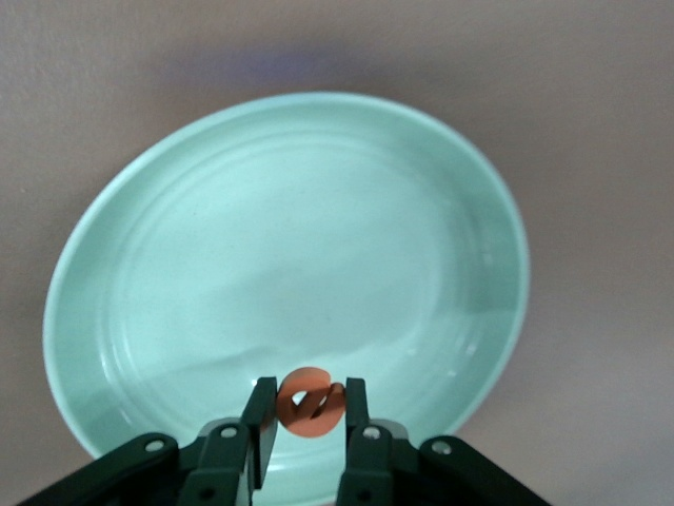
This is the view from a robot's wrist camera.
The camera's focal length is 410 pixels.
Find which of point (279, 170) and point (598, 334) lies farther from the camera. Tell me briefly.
That's point (598, 334).
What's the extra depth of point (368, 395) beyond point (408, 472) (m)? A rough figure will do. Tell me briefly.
It's 0.11 m deeper.
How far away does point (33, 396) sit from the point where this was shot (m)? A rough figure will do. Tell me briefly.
0.17 m, roughly.
